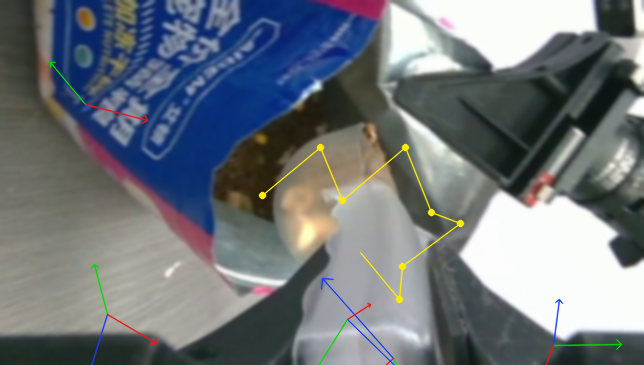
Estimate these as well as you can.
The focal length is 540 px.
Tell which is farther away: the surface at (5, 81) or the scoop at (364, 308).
surface at (5, 81)
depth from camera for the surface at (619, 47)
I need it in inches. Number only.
11.0
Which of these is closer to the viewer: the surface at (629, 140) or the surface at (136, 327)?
surface at (629, 140)
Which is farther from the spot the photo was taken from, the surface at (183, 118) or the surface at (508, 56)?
surface at (508, 56)
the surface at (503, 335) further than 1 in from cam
yes
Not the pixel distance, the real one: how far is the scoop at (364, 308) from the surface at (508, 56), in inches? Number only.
28.6
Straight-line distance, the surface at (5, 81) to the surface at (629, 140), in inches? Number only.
14.8
